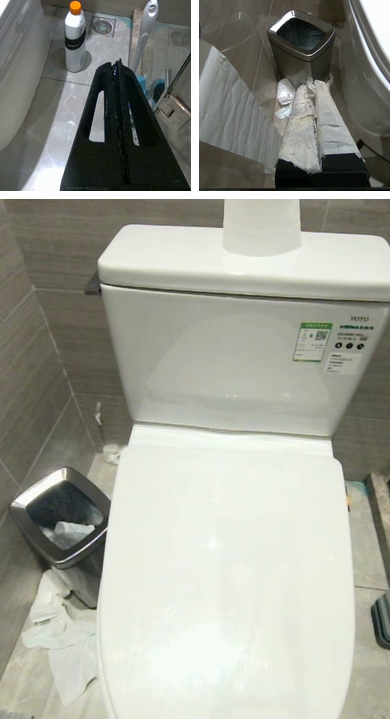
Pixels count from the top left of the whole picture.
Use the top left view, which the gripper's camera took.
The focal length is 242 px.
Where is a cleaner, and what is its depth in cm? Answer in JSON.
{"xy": [74, 38], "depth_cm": 70.3}
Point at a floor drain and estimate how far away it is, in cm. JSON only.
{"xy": [102, 26], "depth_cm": 96.2}
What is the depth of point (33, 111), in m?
0.759
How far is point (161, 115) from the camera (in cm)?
49.1
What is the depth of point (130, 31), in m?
0.950
